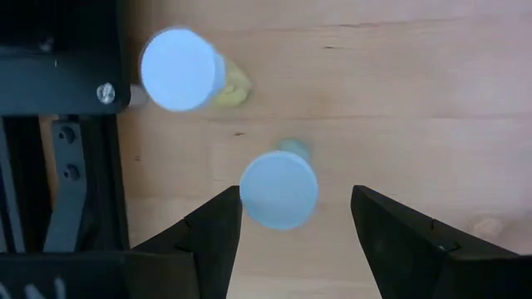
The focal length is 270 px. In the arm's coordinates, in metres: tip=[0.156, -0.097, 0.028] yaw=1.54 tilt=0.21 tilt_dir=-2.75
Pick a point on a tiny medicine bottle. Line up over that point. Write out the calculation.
Tiny medicine bottle: pixel (278, 188)
Where the gripper would land: (293, 198)
Offset right in the picture ~ -0.004 m
Offset up in the picture ~ 0.010 m
Picture right, in the arm's axes = (cos(yaw), sin(yaw)) = (cos(1.54), sin(1.54)) = (0.031, 1.000)
Picture up, in the arm's axes = (-sin(yaw), cos(yaw)) = (-1.000, 0.031)
Move = offset right * picture right + offset up * picture up = -0.004 * (0.031, 1.000) + 0.010 * (-1.000, 0.031) = (-0.010, -0.004) m
New position = tip + move = (0.156, -0.097) + (-0.010, -0.004) = (0.146, -0.101) m
Length of the move = sqrt((-0.010)**2 + (-0.004)**2) = 0.011 m
Lined up already (within 0.02 m)? 0.011 < 0.02, so yes
